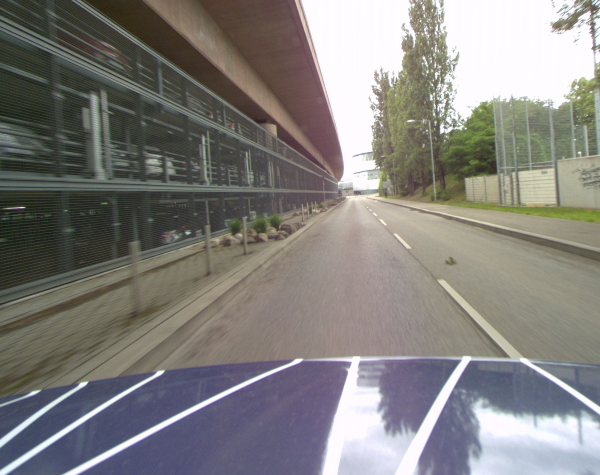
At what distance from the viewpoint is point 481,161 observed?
27791 mm

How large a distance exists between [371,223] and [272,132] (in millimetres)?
13760

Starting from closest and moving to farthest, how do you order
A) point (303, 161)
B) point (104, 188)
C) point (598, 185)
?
point (104, 188) < point (598, 185) < point (303, 161)

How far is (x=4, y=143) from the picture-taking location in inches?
248

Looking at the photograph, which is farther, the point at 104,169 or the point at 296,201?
the point at 296,201

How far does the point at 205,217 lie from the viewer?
13041 millimetres

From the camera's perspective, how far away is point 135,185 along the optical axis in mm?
9416

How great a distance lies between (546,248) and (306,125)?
35276 mm

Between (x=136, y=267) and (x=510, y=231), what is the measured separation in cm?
1079

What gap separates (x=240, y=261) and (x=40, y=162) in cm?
456

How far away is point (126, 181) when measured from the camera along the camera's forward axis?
8.81 meters

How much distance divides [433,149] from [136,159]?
2718 centimetres

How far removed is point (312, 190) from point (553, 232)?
33.1m

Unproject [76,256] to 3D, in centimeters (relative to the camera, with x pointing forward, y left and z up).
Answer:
(750, 432, -30)

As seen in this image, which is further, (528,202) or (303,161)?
(303,161)

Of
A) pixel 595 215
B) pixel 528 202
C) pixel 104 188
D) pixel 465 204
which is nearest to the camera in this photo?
pixel 104 188

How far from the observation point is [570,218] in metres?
11.8

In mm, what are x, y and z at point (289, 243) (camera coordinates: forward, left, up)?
(10459, 236, -157)

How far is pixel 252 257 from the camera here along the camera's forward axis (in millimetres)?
8594

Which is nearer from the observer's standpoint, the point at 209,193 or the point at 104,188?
the point at 104,188

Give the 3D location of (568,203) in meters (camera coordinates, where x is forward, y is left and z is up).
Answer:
(14.84, -14.08, 1.62)

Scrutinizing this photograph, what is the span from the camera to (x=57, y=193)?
275 inches

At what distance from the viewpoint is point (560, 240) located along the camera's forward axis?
7564 mm
